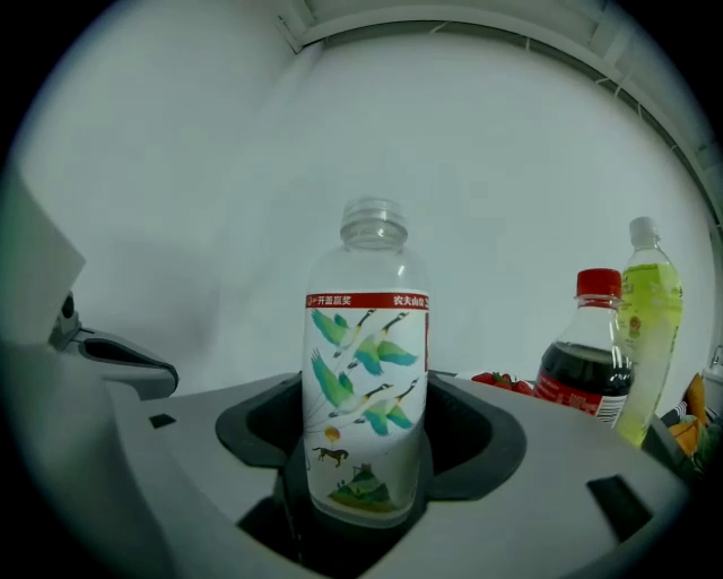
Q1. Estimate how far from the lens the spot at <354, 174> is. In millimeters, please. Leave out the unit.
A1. 416

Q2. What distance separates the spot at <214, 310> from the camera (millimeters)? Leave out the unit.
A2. 506

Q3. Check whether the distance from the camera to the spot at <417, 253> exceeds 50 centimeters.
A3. no

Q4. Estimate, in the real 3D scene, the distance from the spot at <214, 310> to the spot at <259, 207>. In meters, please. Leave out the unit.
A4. 0.404

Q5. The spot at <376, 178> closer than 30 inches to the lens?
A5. yes

